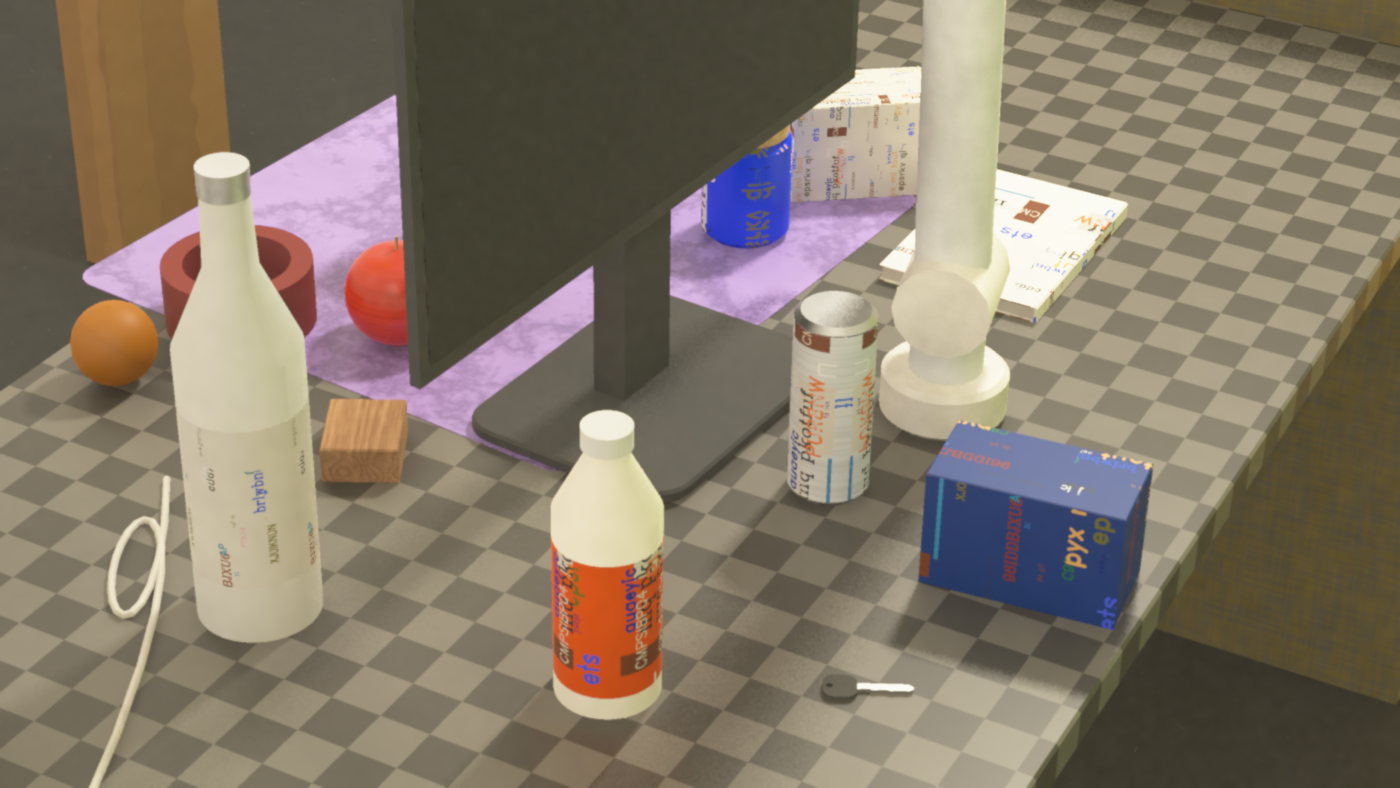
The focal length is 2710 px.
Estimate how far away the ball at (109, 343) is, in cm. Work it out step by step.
Real size ~ 5.7 cm
Endpoints: (70, 343), (157, 343)
Apparent size = 157 - 70 = 87 px
Depth = focal length * real size / apparent size = 2710 * 5.7 / 87 = 177.6 cm
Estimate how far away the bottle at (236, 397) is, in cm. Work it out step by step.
Real size ~ 7.4 cm
Endpoints: (176, 403), (307, 390)
Apparent size = sqrt((307 - 176)**2 + (403 - 390)**2) = 132 px
Depth = focal length * real size / apparent size = 2710 * 7.4 / 132 = 151.9 cm
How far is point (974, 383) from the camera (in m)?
1.811
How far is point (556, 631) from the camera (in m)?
1.552
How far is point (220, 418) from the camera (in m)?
1.533
